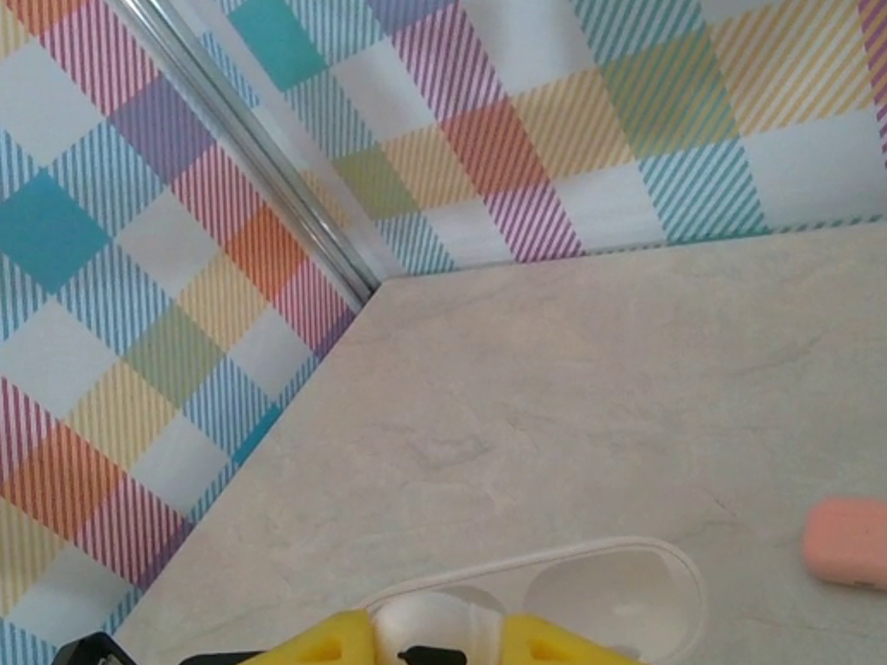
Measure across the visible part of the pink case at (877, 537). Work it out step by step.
Real size ~ 4.4 cm
Edges: (870, 589), (883, 500)
Size in pixels = sqrt((883 - 870)**2 + (589 - 500)**2) = 90 px
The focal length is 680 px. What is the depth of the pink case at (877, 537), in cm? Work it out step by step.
Depth = focal length * real size / size in pixels = 680 * 4.4 / 90 = 33.2 cm
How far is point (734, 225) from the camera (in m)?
0.569
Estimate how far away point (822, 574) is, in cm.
33.3
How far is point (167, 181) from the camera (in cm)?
73.8
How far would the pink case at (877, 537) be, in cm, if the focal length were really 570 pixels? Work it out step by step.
Depth = focal length * real size / size in pixels = 570 * 4.4 / 90 = 27.9 cm
